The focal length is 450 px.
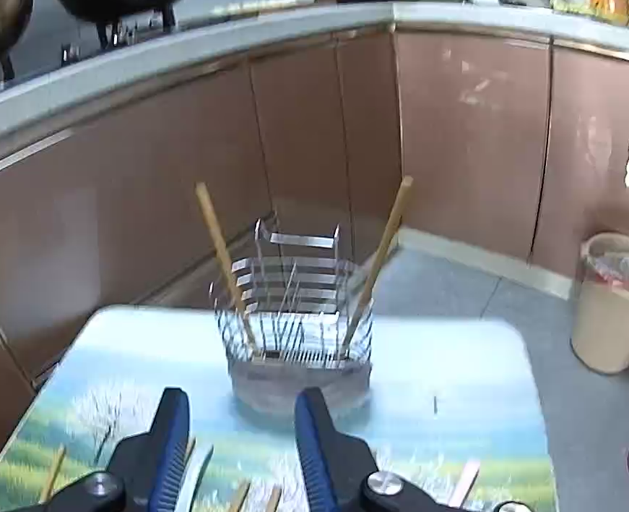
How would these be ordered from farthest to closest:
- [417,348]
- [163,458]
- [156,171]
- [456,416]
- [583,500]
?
[583,500]
[156,171]
[417,348]
[456,416]
[163,458]

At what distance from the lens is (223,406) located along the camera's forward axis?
1.482ft

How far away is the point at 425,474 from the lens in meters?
0.368

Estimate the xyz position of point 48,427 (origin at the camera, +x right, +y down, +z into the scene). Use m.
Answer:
(-0.304, 0.199, 0.419)

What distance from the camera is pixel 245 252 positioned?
85.2cm

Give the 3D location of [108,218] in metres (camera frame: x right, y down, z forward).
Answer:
(-0.292, -0.056, 0.585)

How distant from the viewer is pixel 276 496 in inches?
14.05

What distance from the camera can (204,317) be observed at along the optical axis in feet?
1.900

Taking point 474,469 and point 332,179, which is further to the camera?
point 332,179

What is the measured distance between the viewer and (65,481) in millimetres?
361

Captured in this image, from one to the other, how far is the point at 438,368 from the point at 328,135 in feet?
2.147

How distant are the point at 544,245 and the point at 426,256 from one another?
1.353 ft

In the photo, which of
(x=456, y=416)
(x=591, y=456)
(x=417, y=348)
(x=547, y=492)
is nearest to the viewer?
(x=547, y=492)

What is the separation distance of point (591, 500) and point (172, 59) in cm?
112.7

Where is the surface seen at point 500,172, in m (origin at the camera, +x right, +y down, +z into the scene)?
(0.526, -0.235, 1.155)

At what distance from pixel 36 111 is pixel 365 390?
0.495 meters

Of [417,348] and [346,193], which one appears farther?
[346,193]

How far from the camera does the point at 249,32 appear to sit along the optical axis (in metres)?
0.697

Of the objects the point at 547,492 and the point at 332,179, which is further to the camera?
the point at 332,179

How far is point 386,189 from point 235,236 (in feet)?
2.032

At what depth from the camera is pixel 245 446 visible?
0.407 m

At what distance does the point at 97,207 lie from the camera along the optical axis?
0.566m

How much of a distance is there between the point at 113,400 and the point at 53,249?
224 mm
